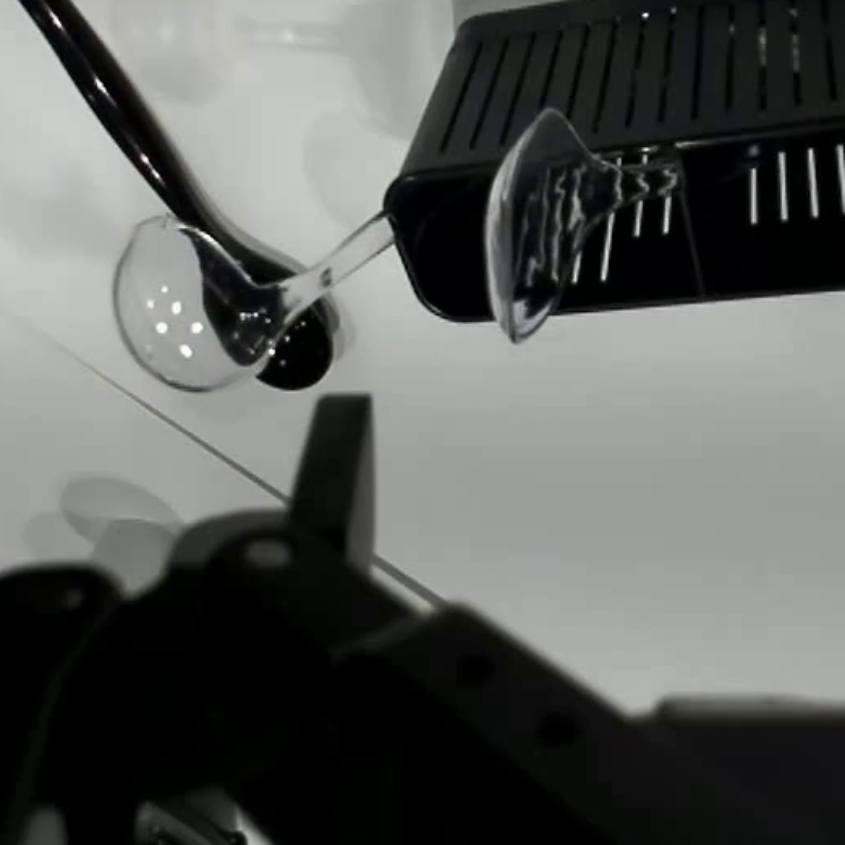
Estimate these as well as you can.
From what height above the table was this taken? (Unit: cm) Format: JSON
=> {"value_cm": 40.4}
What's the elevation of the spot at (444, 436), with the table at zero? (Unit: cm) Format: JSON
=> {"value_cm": 0.0}
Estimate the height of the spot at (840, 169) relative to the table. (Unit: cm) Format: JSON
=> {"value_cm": 5.5}
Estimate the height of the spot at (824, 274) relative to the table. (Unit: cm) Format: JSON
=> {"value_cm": 11.0}
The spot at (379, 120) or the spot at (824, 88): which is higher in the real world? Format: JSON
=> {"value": "spot at (824, 88)"}
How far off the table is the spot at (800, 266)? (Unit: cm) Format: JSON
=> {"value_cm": 10.4}
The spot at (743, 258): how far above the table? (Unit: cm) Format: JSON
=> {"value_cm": 9.9}
